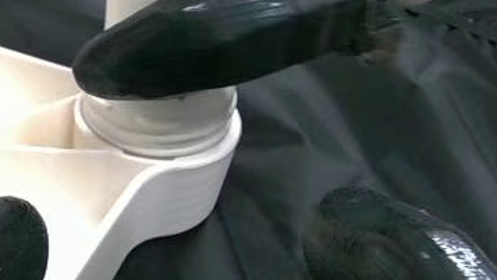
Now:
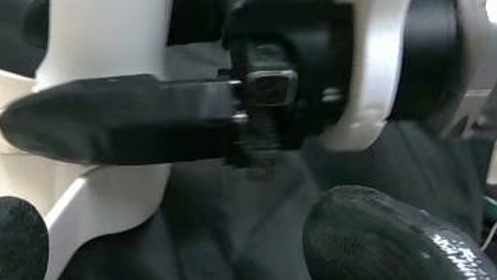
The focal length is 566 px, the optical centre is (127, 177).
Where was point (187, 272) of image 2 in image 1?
[250, 268]
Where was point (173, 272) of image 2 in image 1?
[235, 268]
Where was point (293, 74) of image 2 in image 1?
moved
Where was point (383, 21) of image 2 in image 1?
moved
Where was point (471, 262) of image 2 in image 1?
on the gripper
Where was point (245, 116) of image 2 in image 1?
moved
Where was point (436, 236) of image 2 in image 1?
on the gripper
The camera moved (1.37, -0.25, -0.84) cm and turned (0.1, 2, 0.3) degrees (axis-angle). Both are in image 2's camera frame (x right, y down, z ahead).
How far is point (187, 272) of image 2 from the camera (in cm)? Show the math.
In image 1: (250, 268)
Lens distortion: small
Corrected for the turn = (250, 268) rotated by (-0.1, -2, -0.3) degrees = (230, 268)
Shift in x = 230 - 187 = 43 px
Pixels from centre = 230 - 127 = 103 px
Depth = (focal length · move right - pixels from centre · move ahead) / shift = (566 · 1.37 - 103 · (-0.84)) / 43 = (775.42 - (-86.52)) / 43 = 861.94 / 43 = 20.0 cm
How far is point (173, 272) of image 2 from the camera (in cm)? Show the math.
In image 1: (235, 268)
Lens distortion: small
Corrected for the turn = (235, 268) rotated by (-0.1, -2, -0.3) degrees = (215, 268)
Shift in x = 215 - 173 = 42 px
Pixels from centre = 215 - 127 = 88 px
Depth = (focal length · move right - pixels from centre · move ahead) / shift = (566 · 1.37 - 88 · (-0.84)) / 42 = (775.42 - (-73.92)) / 42 = 849.34 / 42 = 20.2 cm
